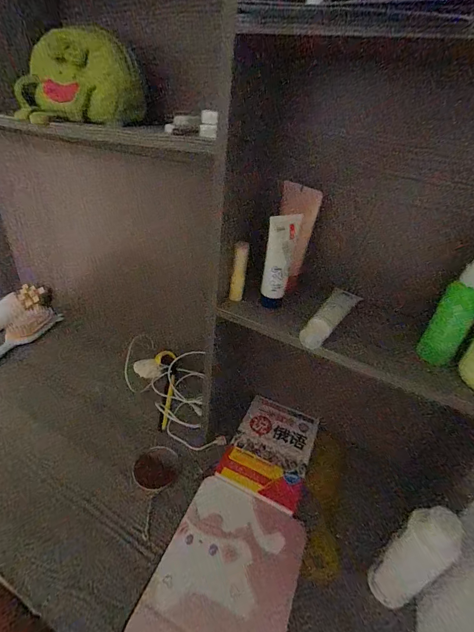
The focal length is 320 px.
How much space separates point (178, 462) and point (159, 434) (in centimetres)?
5.9

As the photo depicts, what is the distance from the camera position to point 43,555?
398 mm

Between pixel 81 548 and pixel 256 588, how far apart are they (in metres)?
0.216

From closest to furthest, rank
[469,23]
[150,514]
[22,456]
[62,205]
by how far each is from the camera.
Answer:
1. [469,23]
2. [150,514]
3. [22,456]
4. [62,205]

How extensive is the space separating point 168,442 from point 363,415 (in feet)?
1.060

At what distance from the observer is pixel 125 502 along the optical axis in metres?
0.454

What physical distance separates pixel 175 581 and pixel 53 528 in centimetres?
17.3

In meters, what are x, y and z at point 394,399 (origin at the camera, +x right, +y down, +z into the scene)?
(0.257, 0.135, 0.542)

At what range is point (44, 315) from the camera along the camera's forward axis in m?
0.735

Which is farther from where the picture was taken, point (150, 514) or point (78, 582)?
point (150, 514)

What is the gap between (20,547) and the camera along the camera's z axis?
405mm

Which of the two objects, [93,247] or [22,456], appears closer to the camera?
[22,456]

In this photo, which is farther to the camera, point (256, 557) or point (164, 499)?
point (164, 499)

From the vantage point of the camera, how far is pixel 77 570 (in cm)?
39.0

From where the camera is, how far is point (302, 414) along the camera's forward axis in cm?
58.1

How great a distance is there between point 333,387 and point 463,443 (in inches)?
7.83

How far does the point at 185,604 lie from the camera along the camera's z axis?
37.0 cm

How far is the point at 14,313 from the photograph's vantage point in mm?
717

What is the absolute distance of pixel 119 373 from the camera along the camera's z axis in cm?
64.1

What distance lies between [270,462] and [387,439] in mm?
184

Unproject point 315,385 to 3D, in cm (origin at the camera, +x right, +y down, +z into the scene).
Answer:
(14.6, 12.7, 61.1)

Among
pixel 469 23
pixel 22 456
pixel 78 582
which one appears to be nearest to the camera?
pixel 469 23

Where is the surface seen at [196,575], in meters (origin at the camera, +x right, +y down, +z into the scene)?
(-0.047, 0.302, 0.392)
